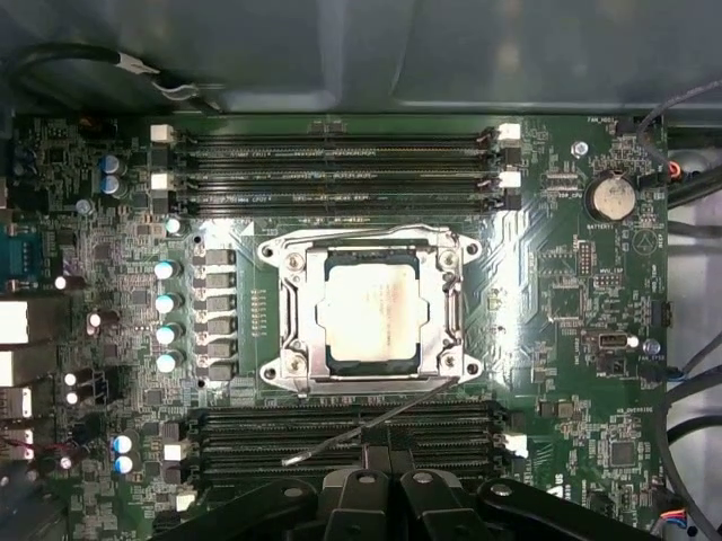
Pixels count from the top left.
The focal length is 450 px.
**Question:** the depth at the green circuit board located at x=542, y=272?
**Answer:** 21.4 cm.

**Question:** In this picture, how far from the camera is pixel x=387, y=229?
**Answer:** 20.6 cm.

**Question:** Pixel x=648, y=309 and pixel x=329, y=491: which one is nearer to the camera?
**Answer:** Pixel x=329, y=491.

